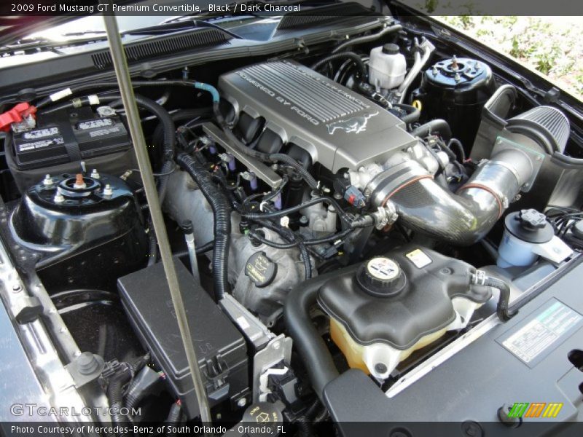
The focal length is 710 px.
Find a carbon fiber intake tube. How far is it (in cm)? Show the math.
Location: (464, 203)
Edge pixels: (400, 218), (530, 177)
Size in the image = sqrt((530 - 400)^2 + (218 - 177)^2) = 136 px
Physical size ≈ 33.7 cm
Depth = focal length * physical size / size in the image = 710 * 33.7 / 136 = 175.9 cm
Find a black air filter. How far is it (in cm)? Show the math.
Location: (543, 127)
Edge pixels: (511, 118), (568, 135)
Size in the image = sqrt((568 - 511)^2 + (135 - 118)^2) = 59 px
Physical size ≈ 17.0 cm
Depth = focal length * physical size / size in the image = 710 * 17.0 / 59 = 204.6 cm
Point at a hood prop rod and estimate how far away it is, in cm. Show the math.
Location: (156, 207)
Edge pixels: (106, 14), (208, 422)
Size in the image = sqrt((208 - 106)^2 + (422 - 14)^2) = 421 px
Physical size ≈ 60.8 cm
Depth = focal length * physical size / size in the image = 710 * 60.8 / 421 = 102.5 cm
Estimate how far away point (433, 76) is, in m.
2.31
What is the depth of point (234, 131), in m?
2.02
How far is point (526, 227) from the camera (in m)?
1.84
